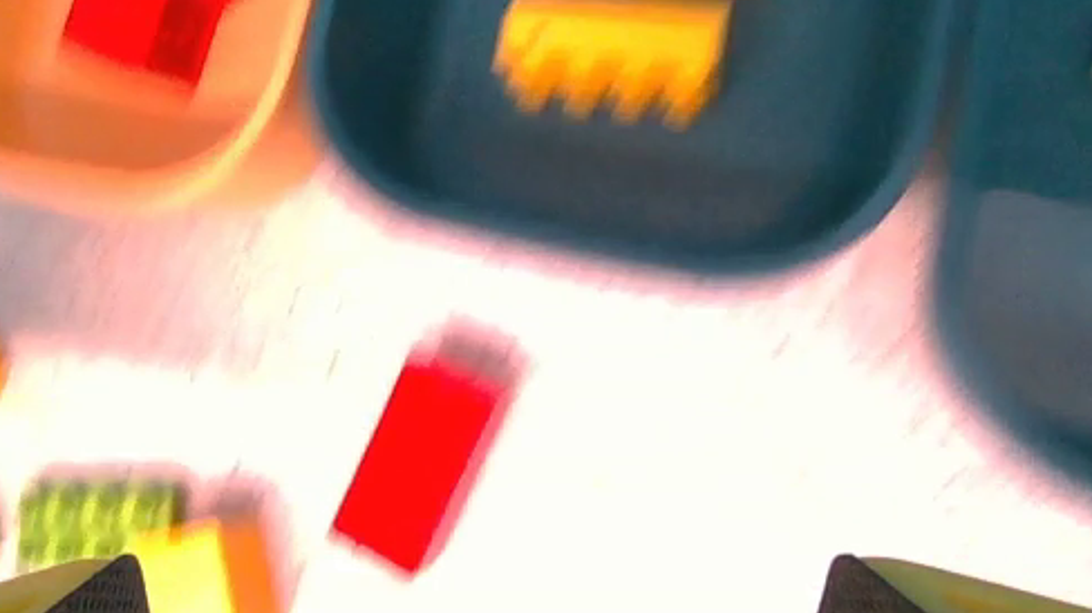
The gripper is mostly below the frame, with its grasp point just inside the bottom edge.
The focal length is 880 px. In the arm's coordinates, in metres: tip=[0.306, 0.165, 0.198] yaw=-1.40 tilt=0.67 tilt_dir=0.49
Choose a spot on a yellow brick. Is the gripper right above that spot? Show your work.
Yellow brick: at (634, 54)
Spot straight below the gripper: (627, 487)
Gap right in the image ≈ 0.009 m
Gap up in the image ≈ 0.125 m
Image right, in the arm's axes = (cos(yaw), sin(yaw)) = (cos(-1.40), sin(-1.40)) = (0.170, -0.985)
Image up, in the arm's axes = (-sin(yaw), cos(yaw)) = (0.985, 0.170)
Move = gap right × image right + gap up × image up = 0.009 × (0.170, -0.985) + 0.125 × (0.985, 0.170) = (0.125, 0.012) m
Target = tip + move = (0.306, 0.165) + (0.125, 0.012) = (0.431, 0.177) m
Distance to move = √(0.125² + 0.012²) = 0.126 m
Lined up (within 0.02 m)? 0.126 ≥ 0.02, so no
